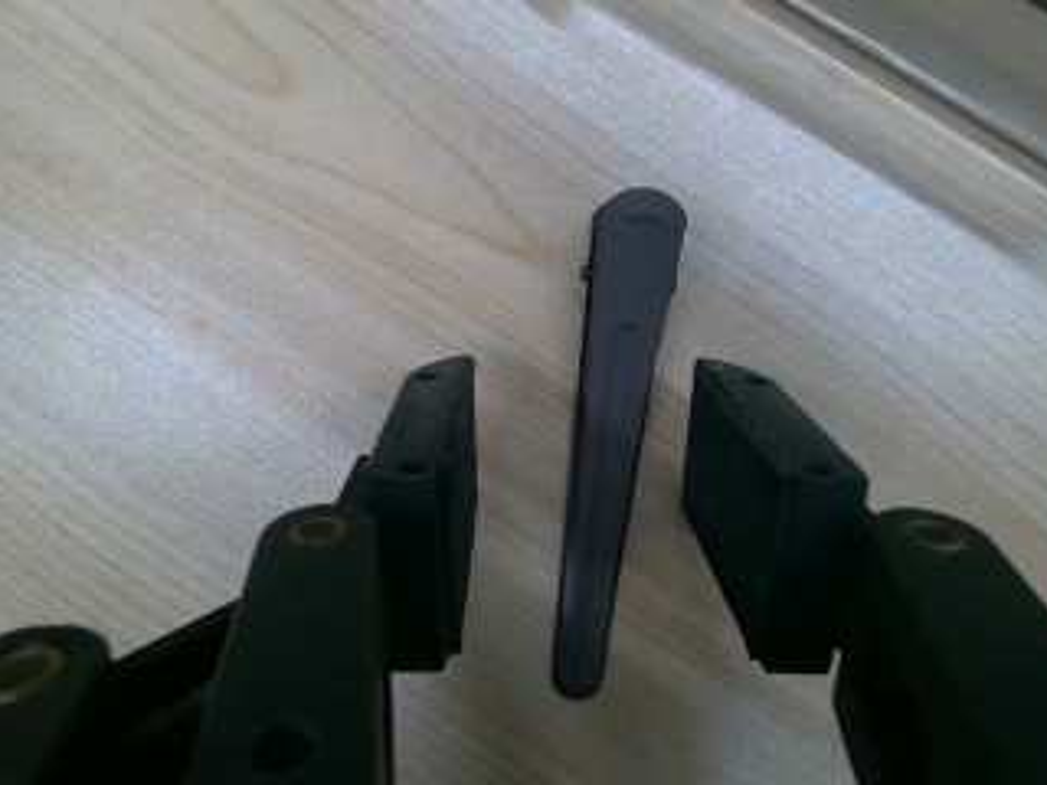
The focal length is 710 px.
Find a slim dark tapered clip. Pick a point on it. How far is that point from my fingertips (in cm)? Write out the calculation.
Where the fingertips would meet: at (581, 433), depth: about 11.2 cm
Slim dark tapered clip: at (639, 220), depth: about 10.5 cm
Ahead = object depth - fingertip depth = 10.5 - 11.2 = -0.7 cm
Right of the fingertips: about 0.8 cm
Down from the fingertips: about -3.2 cm
Straight-line distance = sqrt(ahead^2 + right^2 + down^2) = sqrt((-0.7)^2 + 0.8^2 + (-3.2)^2) = 3.4 cm
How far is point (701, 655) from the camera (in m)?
0.12
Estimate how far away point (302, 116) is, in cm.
11.5
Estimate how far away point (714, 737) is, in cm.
11.6
